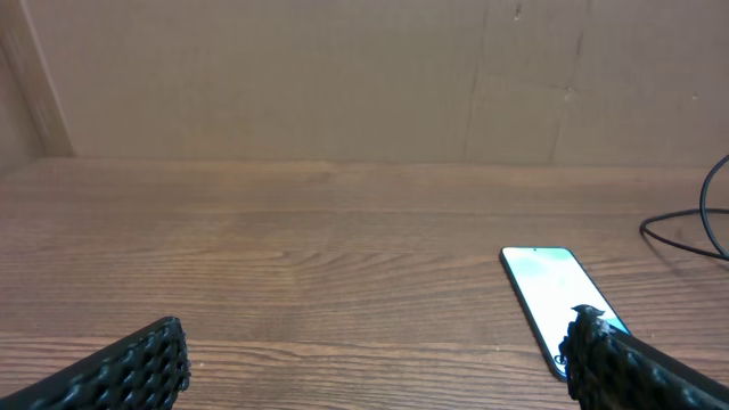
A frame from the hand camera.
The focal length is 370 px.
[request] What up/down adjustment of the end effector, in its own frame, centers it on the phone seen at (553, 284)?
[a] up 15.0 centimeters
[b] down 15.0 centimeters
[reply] b
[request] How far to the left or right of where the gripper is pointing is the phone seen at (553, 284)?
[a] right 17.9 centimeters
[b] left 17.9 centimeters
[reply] a
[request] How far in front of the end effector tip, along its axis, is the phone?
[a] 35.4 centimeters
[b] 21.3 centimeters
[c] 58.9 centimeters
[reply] b
